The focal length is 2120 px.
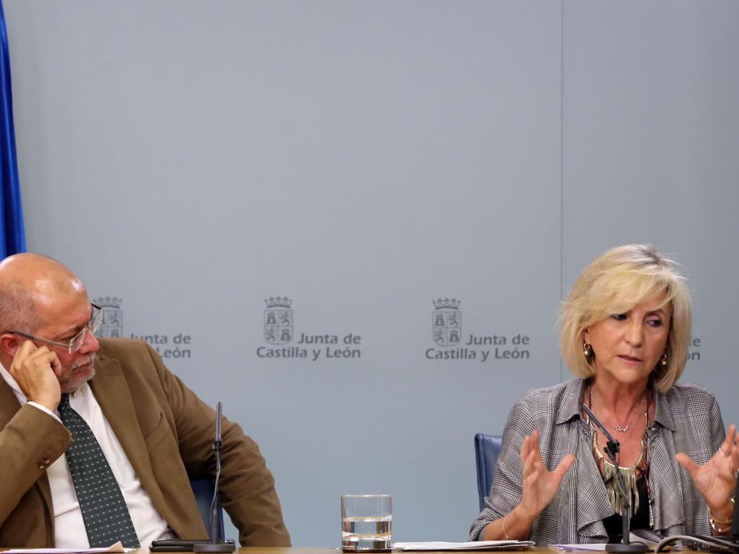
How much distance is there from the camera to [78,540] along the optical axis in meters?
5.30

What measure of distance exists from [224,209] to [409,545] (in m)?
4.28

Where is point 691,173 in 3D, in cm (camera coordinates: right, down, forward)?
(135, -43, 891)

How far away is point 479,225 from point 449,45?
2.47ft

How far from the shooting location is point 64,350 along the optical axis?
5508mm

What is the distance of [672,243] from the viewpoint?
8.91m

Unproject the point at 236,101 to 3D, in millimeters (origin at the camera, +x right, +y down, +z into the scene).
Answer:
(-544, -717, 8656)

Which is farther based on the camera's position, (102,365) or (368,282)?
(368,282)

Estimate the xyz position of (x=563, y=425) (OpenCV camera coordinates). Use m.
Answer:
(0.53, 0.40, 5.77)

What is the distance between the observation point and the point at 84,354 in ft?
18.4

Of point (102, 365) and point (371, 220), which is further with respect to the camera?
point (371, 220)

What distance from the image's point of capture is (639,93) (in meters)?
8.89

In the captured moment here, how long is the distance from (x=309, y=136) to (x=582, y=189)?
3.79 feet

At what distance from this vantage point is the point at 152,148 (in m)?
8.60

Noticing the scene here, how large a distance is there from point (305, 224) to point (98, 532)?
3.49m

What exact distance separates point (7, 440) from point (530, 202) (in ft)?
13.7

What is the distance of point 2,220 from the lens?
796 centimetres

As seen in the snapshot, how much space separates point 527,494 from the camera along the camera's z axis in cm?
507

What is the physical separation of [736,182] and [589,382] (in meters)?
3.12

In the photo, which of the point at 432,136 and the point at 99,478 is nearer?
the point at 99,478

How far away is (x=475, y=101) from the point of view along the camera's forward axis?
8766 mm
